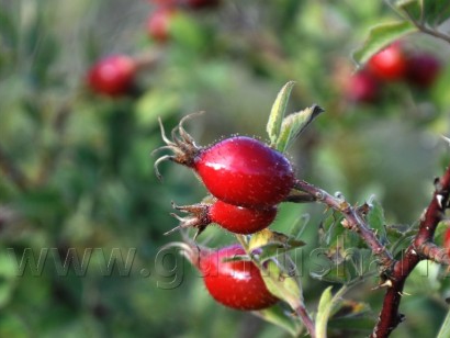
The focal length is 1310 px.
1. Tell me the distance from the viewpoint to the small twig near (350, 220).
A) 196.5 centimeters
B) 50.7 centimeters
C) 25.8 centimeters
D) 99.8 centimeters
C
2. distance camera the red rosehip fruit near (234, 168)
A) 90.8 centimeters
B) 39.0 centimeters
C) 59.5 centimeters
D) 25.5 centimeters
D
3. Can you tell if the surface at (254, 218) is more than 15 centimeters away from the camera?
A) Yes
B) No
A
4. From this vantage point, how far off is the surface at (257, 217)?
A) 26.2 centimeters
B) 16.7 centimeters
A
5. What is the distance between the camera and the surface at (269, 167)?
A) 25.6 centimeters
B) 17.6 centimeters
C) 37.4 centimeters
A
6. The surface at (243, 158) — depth?
A) 8.9 centimeters
B) 15.1 centimeters
C) 25.8 centimeters
C
